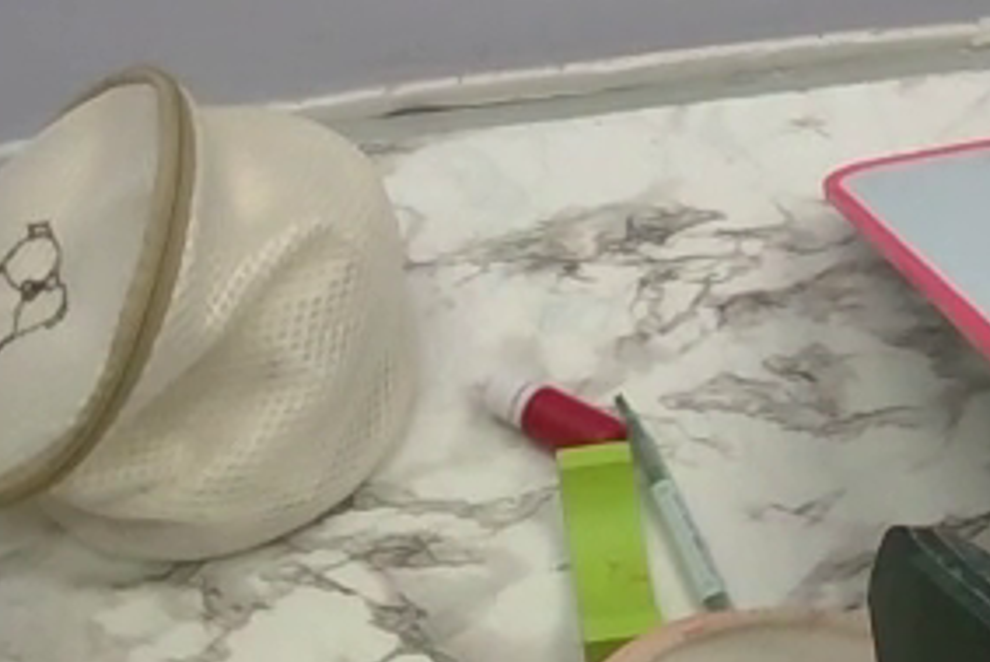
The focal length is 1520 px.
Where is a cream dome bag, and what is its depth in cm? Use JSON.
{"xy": [166, 355], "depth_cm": 46.2}
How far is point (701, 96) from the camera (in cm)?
66.4
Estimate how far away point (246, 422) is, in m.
0.492
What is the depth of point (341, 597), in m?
0.509
